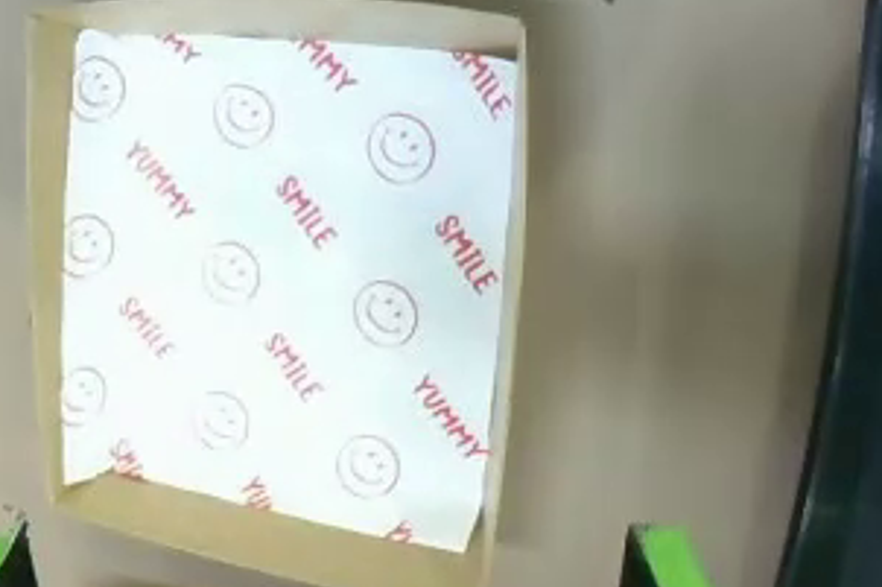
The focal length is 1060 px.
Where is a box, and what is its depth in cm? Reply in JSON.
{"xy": [427, 576], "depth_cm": 26.4}
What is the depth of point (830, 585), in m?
0.24
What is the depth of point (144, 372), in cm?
29.7
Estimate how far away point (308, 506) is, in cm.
28.7
